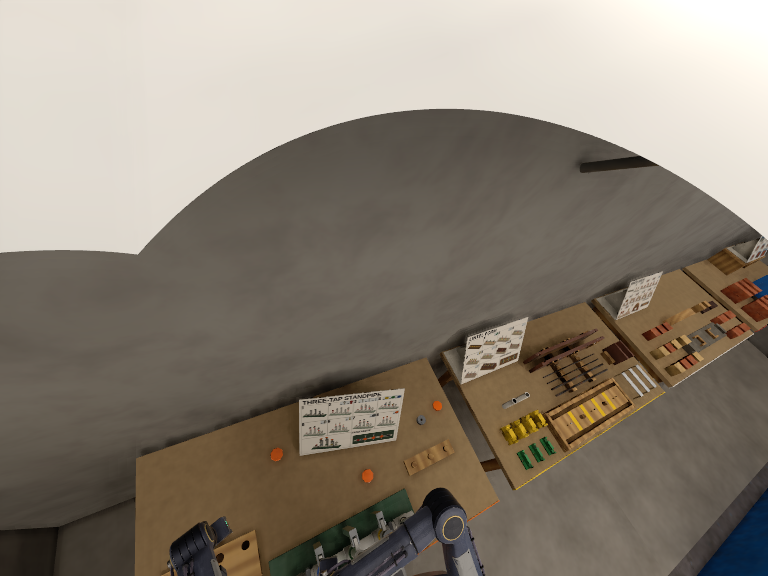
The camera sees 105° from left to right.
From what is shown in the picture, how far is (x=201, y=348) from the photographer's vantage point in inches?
29.35

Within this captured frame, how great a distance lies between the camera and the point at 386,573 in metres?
0.687

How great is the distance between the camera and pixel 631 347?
212.2cm

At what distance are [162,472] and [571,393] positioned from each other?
1991 mm

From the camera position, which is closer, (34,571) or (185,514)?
(185,514)

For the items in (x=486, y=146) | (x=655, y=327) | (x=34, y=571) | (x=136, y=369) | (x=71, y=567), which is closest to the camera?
(x=486, y=146)

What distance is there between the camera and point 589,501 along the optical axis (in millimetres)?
2139

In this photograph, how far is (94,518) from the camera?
1553mm

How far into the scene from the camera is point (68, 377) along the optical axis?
0.635 metres

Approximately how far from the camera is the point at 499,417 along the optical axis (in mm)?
1522

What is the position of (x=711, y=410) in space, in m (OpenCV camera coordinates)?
(3.168, 1.185, 2.876)

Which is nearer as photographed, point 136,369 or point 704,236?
point 136,369

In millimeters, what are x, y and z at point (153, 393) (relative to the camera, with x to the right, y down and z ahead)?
(-642, 294, 828)

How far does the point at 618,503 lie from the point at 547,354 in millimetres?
1438

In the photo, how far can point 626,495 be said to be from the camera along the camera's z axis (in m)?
2.222

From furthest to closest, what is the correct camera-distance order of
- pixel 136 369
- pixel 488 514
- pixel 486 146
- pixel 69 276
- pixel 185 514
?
1. pixel 488 514
2. pixel 185 514
3. pixel 136 369
4. pixel 486 146
5. pixel 69 276

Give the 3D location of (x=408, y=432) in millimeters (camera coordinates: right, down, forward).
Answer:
(114, 672, 1382)

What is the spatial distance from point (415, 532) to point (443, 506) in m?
0.089

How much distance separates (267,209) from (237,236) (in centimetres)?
7.6

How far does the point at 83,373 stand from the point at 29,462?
540mm

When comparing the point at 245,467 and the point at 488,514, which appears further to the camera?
the point at 488,514

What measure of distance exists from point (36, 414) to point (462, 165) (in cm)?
111.3

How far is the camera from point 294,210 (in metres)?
0.520
